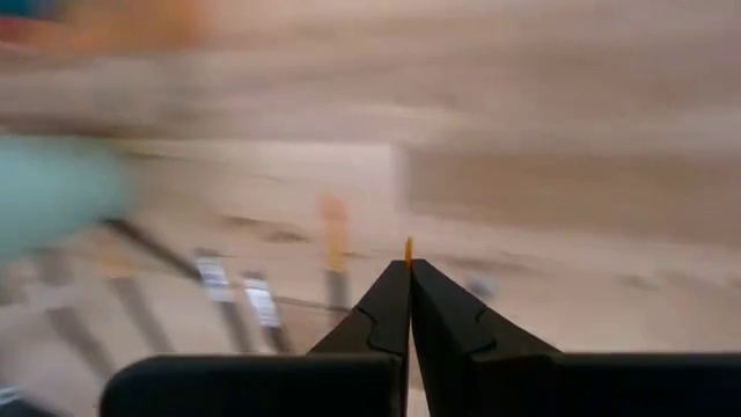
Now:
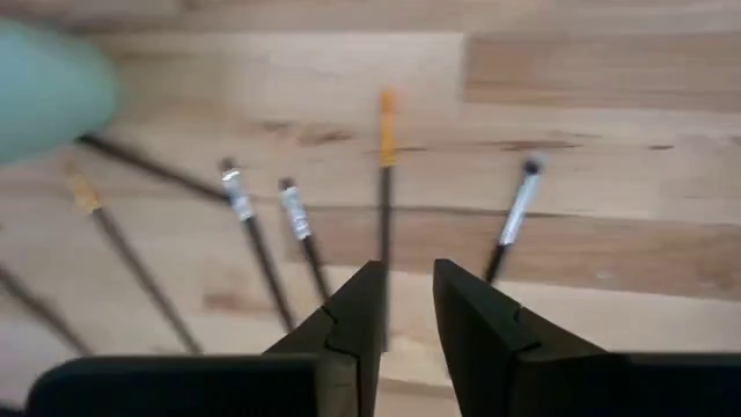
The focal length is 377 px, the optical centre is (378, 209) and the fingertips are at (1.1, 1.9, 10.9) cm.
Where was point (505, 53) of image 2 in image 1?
[440, 167]
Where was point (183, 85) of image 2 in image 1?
[172, 182]
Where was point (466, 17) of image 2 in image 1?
[399, 131]
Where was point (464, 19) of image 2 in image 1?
[399, 132]
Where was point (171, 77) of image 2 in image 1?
[164, 175]
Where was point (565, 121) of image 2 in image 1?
[498, 241]
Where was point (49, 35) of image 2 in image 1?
[71, 139]
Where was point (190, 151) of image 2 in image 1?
[181, 238]
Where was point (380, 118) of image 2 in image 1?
[328, 224]
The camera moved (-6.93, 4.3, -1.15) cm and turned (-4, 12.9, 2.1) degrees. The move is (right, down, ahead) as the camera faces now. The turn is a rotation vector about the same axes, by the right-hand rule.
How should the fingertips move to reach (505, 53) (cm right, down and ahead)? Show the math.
In image 1: (440, 167)
Lens distortion: small
With the camera's turn undone = (440, 167) rotated by (4, -12.9, -2.1) degrees = (353, 140)
Disparity in x = 353 − 505 = -152 px
Pixels from centre = 353 − 378 = -25 px
Depth = (focal length × move right − pixels from centre × move ahead) ÷ disparity = (377 × (-6.93) − (-25) × (-1.15)) ÷ (-152) = (-2612.61 − 28.75) ÷ (-152) = -2641.36 ÷ (-152) = 17.4 cm
Right of the camera = (x − centre x) × depth ÷ focal length = (505 − 378) × 17.4 ÷ 377 = 5.9 cm
Down from the camera = (y − centre y) × depth ÷ focal length = (53 − 209) × 17.4 ÷ 377 = -7.2 cm
Offset = (right, down, depth) − fingertips = (5.9, -7.2, 17.4) − (1.1, 1.9, 10.9) = (4.8, -9.1, 6.5) cm
Is that point where the fingertips would close? no
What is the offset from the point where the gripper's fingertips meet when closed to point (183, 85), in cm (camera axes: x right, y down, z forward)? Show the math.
In image 1: (172, 182)
Lens distortion: small
With the camera's turn undone = (172, 182) rotated by (4, -12.9, -2.1) degrees = (40, 159)
Disparity in x = 40 − 183 = -143 px
Pixels from centre = 40 − 378 = -338 px
Depth = (focal length × move right − pixels from centre × move ahead) ÷ disparity = (377 × (-6.93) − (-338) × (-1.15)) ÷ (-143) = (-2612.61 − 388.7) ÷ (-143) = -3001.31 ÷ (-143) = 21.0 cm
Right of the camera ≈ -11.0 cm
Down from the camera ≈ -7.0 cm
Offset = (right, down, depth) − fingertips = (-11.0, -7.0, 21.0) − (1.1, 1.9, 10.9) = (-12.1, -8.9, 10.1) cm
Is that point where the fingertips would close? no
